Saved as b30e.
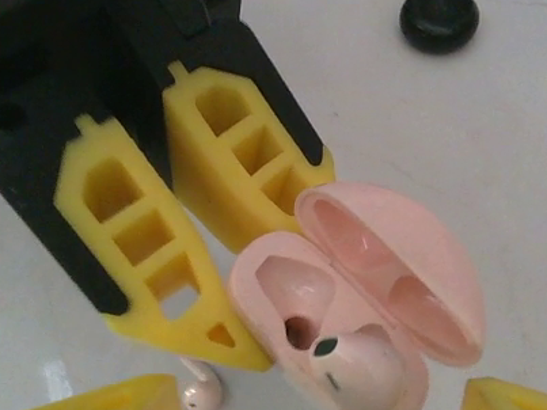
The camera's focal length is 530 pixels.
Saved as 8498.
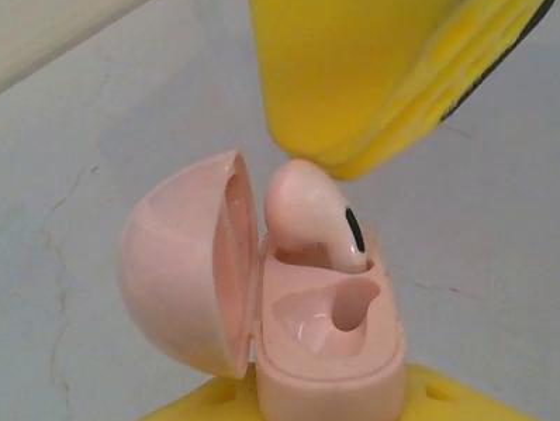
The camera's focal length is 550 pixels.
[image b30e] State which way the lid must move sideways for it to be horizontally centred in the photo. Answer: left
